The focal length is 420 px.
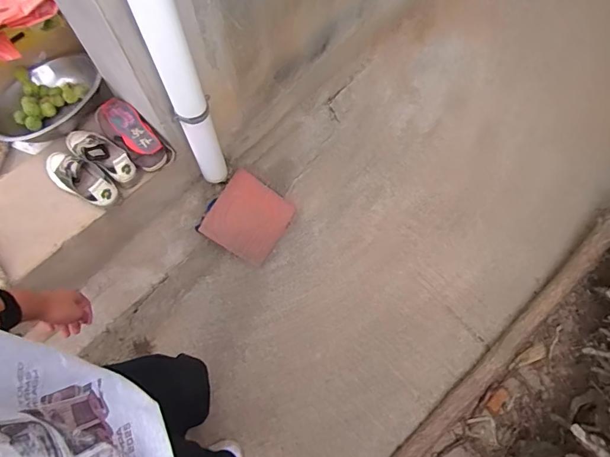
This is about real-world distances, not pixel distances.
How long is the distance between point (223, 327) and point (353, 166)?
71.8 cm

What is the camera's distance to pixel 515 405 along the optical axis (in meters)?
1.255

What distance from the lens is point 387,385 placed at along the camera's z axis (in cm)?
132.4

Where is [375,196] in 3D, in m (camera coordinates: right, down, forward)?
(0.247, -0.114, 1.465)

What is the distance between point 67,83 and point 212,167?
0.504 meters

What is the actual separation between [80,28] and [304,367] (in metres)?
1.106

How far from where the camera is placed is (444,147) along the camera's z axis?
4.871 ft

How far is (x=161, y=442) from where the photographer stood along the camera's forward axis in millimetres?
533

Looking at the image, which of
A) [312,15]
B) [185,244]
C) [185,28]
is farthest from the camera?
[185,244]

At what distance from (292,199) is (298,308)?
14.87 inches

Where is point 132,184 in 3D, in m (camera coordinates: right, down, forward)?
(-0.455, -0.117, 1.098)

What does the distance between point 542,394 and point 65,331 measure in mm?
1301

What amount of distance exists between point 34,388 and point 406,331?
113.3 centimetres

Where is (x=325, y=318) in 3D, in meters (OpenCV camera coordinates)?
(0.068, 0.302, 1.388)

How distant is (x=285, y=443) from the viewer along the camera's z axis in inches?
52.14

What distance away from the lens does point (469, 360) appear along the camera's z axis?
1304 mm

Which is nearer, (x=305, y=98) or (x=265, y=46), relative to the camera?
(x=265, y=46)

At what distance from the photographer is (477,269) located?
4.462 ft

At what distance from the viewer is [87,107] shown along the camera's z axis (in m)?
1.122

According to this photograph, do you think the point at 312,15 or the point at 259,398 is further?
the point at 259,398

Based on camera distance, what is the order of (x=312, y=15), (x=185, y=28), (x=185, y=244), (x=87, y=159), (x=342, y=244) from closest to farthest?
(x=185, y=28) → (x=87, y=159) → (x=312, y=15) → (x=185, y=244) → (x=342, y=244)

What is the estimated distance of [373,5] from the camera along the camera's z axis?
1294mm

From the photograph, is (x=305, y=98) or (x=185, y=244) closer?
(x=185, y=244)
